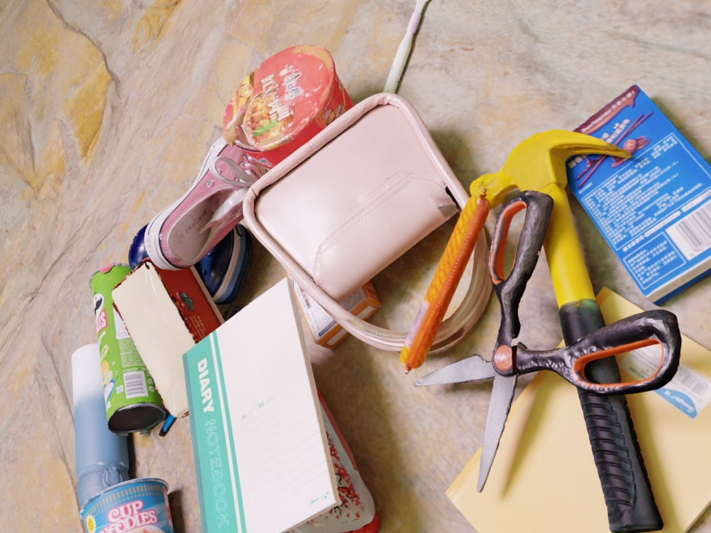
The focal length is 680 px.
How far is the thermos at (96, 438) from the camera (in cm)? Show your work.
Opposite edges: (95, 343), (104, 489)
Real size across the view ≈ 18.7 cm
Apparent size = √((104 − 95)² + (489 − 343)²) = 146 px
Depth = focal length × real size / apparent size = 680 × 18.7 / 146 = 87.1 cm
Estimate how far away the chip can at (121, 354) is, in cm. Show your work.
Opposite edges: (113, 264), (139, 432)
Real size across the view ≈ 22.1 cm
Apparent size = √((139 − 113)² + (432 − 264)²) = 170 px
Depth = focal length × real size / apparent size = 680 × 22.1 / 170 = 88.4 cm
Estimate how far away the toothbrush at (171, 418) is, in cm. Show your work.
Opposite edges: (233, 304), (158, 434)
Real size across the view ≈ 17.8 cm
Apparent size = √((233 − 158)² + (434 − 304)²) = 150 px
Depth = focal length × real size / apparent size = 680 × 17.8 / 150 = 80.7 cm
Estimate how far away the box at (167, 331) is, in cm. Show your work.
Opposite edges: (121, 282), (187, 415)
Real size across the view ≈ 16.4 cm
Apparent size = √((187 − 121)² + (415 − 282)²) = 148 px
Depth = focal length × real size / apparent size = 680 × 16.4 / 148 = 75.4 cm
